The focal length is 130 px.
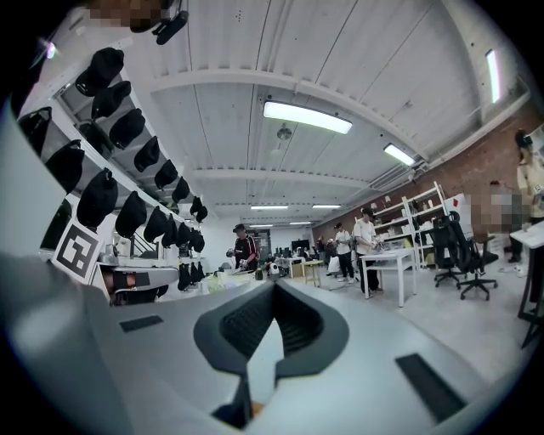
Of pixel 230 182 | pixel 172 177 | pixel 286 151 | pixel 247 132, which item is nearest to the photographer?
pixel 172 177

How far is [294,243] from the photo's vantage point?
4.953 meters

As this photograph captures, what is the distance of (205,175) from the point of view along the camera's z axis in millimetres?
2454

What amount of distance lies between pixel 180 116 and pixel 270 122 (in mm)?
1302

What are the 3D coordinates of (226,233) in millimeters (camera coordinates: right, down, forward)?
(-1842, 588, 4689)

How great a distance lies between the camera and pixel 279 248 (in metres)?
4.846

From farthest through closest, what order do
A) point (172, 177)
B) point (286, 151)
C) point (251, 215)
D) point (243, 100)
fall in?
point (251, 215), point (286, 151), point (243, 100), point (172, 177)

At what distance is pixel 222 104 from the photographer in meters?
1.257

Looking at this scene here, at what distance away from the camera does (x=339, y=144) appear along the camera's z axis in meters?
2.088

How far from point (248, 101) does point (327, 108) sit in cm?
108.4

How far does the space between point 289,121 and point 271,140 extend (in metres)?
0.454

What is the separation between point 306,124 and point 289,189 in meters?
2.052

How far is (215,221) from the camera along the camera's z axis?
4628 mm

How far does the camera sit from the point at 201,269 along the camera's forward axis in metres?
1.460

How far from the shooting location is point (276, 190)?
3.689 meters

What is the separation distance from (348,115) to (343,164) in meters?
1.346

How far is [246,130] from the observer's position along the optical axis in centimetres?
173.3

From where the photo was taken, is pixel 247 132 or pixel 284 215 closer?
pixel 247 132

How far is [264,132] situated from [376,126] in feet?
6.273

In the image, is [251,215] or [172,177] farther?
[251,215]

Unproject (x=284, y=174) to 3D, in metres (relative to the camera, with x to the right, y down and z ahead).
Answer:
(0.215, -0.993, 2.849)

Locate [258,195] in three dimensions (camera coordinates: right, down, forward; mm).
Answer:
(-505, -692, 3971)

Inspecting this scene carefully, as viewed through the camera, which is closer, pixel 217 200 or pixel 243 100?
pixel 243 100
